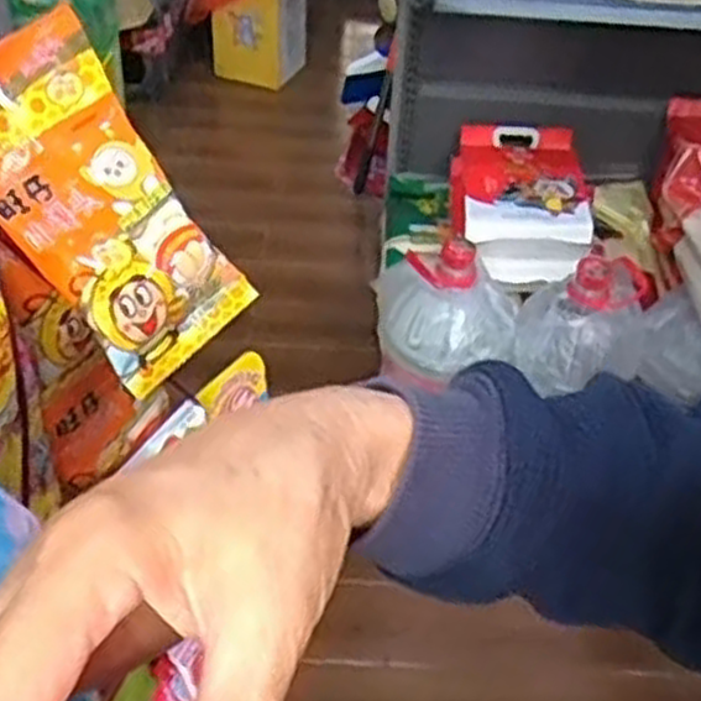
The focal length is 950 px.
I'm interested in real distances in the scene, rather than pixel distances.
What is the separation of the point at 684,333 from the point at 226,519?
141.0 cm

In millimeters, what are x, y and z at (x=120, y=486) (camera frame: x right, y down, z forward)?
(-54, 32, 225)

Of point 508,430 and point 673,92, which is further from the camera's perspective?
point 673,92

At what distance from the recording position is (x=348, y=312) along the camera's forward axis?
6.554 feet

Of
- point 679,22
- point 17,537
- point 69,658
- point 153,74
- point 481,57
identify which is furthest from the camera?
point 153,74

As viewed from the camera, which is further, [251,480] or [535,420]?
[535,420]

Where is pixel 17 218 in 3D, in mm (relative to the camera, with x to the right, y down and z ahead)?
(-134, -54, 389)

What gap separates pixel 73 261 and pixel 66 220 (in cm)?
1.9

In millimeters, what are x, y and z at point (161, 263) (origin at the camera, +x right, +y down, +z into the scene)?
(-84, -38, 424)

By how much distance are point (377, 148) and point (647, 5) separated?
89.0 cm

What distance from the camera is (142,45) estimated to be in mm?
2377

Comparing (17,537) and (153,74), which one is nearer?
(17,537)

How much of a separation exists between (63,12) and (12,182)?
0.079 meters

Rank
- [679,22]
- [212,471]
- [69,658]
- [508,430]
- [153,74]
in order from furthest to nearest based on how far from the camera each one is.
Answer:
[153,74]
[679,22]
[508,430]
[212,471]
[69,658]

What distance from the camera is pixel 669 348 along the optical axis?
5.027 ft

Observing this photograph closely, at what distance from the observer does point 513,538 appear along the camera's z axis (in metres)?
0.303

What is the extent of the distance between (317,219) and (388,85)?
15.63 inches

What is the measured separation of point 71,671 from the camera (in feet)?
0.662

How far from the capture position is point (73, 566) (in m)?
0.207

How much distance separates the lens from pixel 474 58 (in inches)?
70.01

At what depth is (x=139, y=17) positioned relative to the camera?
7.627ft

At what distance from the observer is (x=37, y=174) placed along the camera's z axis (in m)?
0.401

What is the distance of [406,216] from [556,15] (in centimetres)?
56.1
